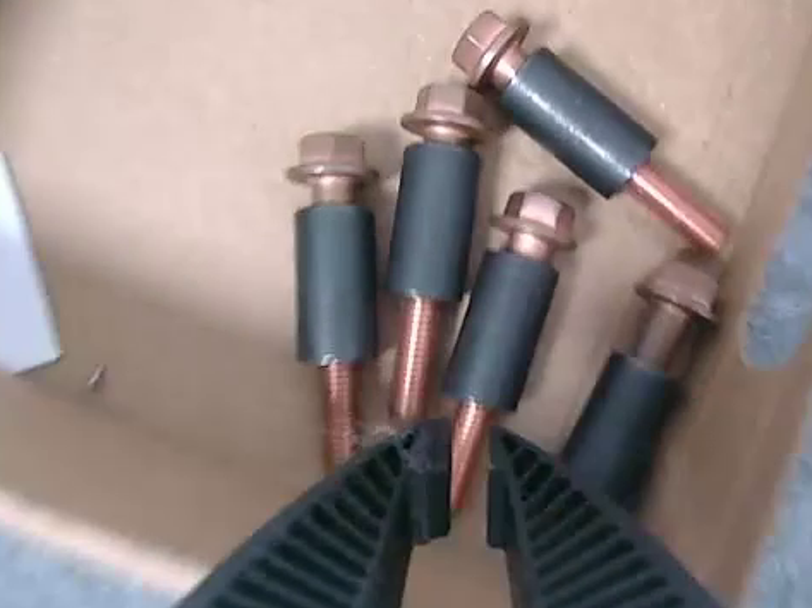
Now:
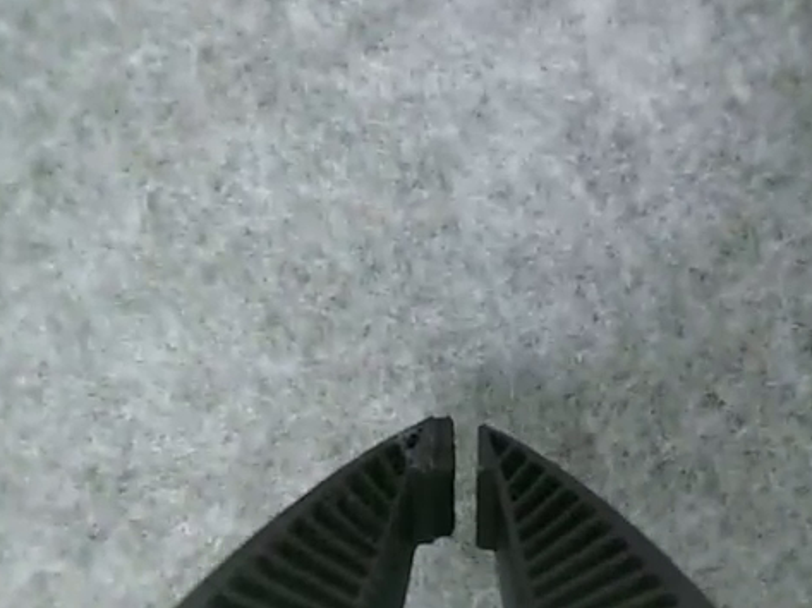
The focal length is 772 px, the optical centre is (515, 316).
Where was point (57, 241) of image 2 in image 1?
out of view
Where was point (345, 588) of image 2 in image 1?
on the gripper
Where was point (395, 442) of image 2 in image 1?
on the gripper
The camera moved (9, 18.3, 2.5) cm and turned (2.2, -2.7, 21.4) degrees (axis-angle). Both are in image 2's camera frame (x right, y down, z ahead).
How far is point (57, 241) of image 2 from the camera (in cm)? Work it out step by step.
Same point in image 1: out of view, so can't triangulate
Depth by eye ~ 14.4 cm
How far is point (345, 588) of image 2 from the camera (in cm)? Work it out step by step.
Same point in image 1: it moves with the camera, so can't triangulate
Depth by eye ~ 9.3 cm
